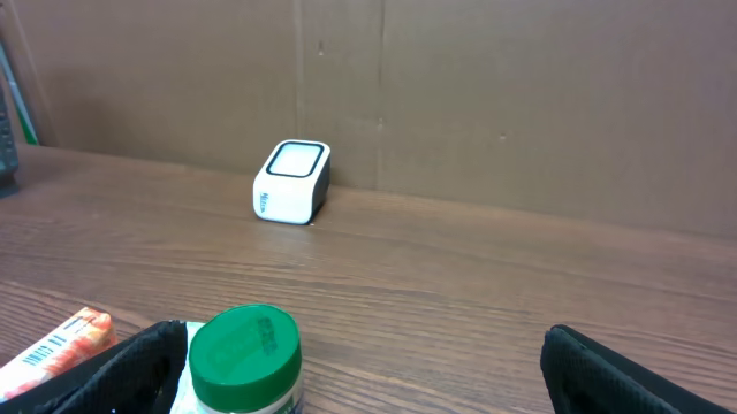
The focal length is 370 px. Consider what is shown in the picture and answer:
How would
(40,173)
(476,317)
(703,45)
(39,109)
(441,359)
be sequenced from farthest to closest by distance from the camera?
(39,109) → (40,173) → (703,45) → (476,317) → (441,359)

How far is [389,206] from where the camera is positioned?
598 millimetres

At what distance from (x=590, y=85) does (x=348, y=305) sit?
0.432 m

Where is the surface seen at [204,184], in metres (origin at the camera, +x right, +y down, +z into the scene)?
(-0.284, -0.037, 0.658)

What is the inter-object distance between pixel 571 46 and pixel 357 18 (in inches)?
11.74

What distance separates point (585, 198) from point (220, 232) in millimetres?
533

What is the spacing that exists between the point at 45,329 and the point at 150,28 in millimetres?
544

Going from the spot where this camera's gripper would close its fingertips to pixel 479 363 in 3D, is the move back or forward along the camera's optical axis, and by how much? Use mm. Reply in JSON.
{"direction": "forward", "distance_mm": 223}

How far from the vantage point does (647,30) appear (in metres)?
0.461

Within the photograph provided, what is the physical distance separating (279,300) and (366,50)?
39.0 centimetres

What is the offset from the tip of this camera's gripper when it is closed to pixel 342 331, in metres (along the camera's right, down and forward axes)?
(-0.021, 0.083, 0.254)

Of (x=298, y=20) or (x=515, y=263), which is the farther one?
(x=298, y=20)

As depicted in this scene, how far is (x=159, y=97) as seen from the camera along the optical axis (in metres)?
0.712

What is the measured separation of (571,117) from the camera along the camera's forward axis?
522mm

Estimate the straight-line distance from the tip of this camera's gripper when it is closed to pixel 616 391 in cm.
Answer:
5.4

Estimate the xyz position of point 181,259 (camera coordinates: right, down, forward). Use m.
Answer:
(-0.221, 0.065, 0.447)

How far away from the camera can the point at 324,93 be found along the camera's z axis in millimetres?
611

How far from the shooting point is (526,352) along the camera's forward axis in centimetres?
33.1

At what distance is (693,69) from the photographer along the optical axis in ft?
1.520

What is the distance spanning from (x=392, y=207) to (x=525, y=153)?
0.711 feet

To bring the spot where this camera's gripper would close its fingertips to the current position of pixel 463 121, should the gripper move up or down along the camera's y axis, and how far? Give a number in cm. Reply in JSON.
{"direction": "up", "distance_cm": 16.3}

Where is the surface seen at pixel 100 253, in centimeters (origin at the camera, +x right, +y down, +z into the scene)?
(-32.3, 5.9, 45.3)

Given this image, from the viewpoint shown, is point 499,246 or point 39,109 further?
point 39,109

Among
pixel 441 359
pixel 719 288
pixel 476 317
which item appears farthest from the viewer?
pixel 719 288

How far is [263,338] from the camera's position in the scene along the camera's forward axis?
23.1 centimetres

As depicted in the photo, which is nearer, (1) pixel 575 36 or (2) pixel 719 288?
(2) pixel 719 288

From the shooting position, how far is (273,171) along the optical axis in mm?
536
